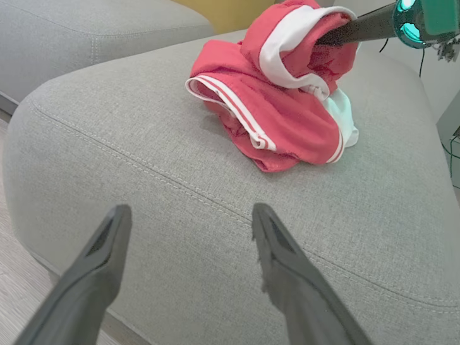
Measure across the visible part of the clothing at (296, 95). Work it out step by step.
Actual span ≈ 16.0 cm
Endpoints: (253, 22), (335, 161)
Span in the image = √((335 − 253)² + (161 − 22)²) = 161 px
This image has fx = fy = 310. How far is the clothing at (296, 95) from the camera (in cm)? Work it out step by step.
Distance from the camera = focal length × actual span ÷ span in the image = 310 × 16.0 ÷ 161 = 30.8 cm
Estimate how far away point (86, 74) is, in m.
0.419
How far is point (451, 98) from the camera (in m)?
1.200
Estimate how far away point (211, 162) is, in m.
0.312
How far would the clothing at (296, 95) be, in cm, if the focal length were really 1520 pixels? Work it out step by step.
Distance from the camera = focal length × actual span ÷ span in the image = 1520 × 16.0 ÷ 161 = 151.1 cm
